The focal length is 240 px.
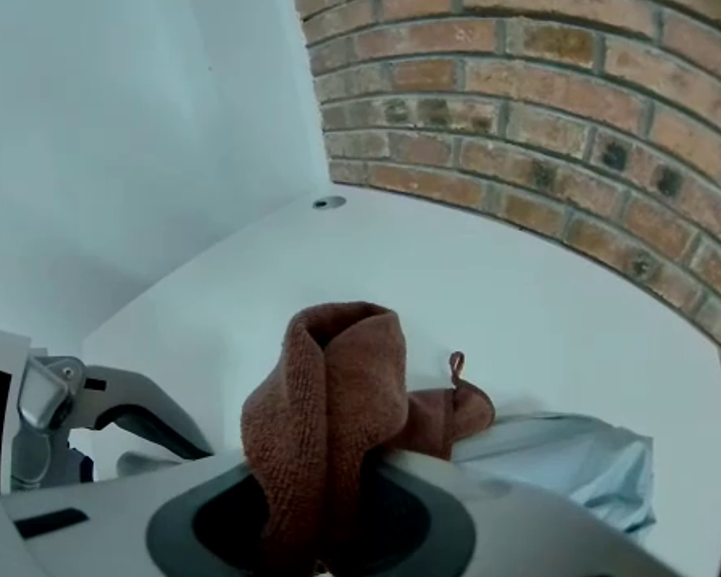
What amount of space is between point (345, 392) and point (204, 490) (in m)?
0.059

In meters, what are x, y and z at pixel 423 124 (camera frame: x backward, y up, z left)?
(-0.390, 0.276, -0.113)

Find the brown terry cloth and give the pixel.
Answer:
(328, 406)

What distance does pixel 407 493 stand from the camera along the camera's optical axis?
0.061 m

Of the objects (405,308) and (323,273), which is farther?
(323,273)

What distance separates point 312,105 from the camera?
482 millimetres

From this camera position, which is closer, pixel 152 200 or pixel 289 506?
pixel 289 506

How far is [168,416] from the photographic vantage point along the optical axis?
0.385 ft

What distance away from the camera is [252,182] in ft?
1.518

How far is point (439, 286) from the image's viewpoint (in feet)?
0.943

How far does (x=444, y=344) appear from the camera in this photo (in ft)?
0.740

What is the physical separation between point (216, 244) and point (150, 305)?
17.4cm

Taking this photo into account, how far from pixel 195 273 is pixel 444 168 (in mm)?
455

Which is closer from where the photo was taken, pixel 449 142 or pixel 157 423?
pixel 157 423

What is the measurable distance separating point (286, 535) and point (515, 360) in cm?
22.7

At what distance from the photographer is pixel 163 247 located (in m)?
0.390

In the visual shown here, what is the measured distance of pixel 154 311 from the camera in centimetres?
28.5

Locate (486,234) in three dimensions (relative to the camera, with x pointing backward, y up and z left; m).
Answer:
(-0.373, 0.086, -0.194)
